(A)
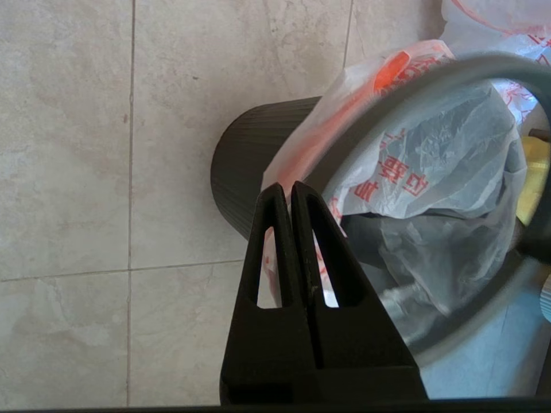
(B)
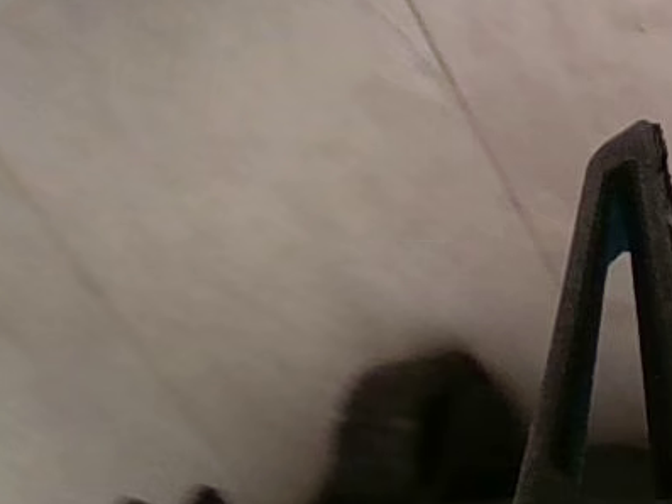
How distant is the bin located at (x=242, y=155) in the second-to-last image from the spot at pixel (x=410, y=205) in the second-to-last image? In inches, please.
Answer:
7.6 inches
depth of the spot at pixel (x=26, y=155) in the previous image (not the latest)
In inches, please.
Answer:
16.2 inches
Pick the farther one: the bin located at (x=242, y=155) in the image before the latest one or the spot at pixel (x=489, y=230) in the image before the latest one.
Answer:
The bin located at (x=242, y=155) in the image before the latest one
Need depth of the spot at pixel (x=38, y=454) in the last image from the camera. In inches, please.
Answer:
34.2 inches
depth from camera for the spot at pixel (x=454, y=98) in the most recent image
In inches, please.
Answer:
23.1 inches
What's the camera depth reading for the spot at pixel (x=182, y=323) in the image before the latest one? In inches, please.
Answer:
21.3 inches
